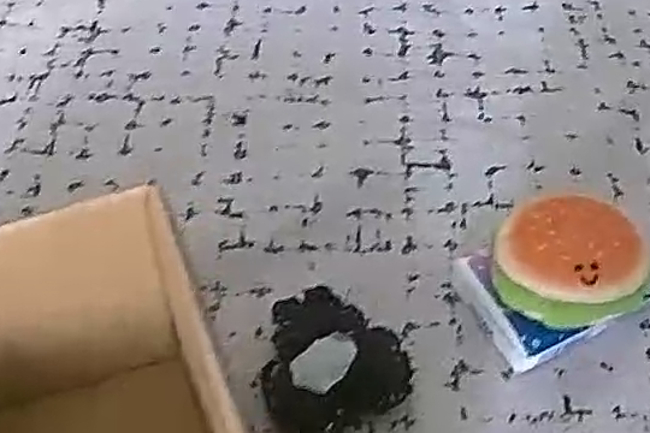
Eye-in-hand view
Width across the smiling burger plush at [575, 262], please. Report lengths in centimetres. 6 centimetres
Estimate the camera's range to the smiling burger plush at [575, 262]. Report lengths in centimetres. 32 centimetres
Which one's further back, the patterned bedspread at [348, 46] or the cardboard box at [60, 338]? the patterned bedspread
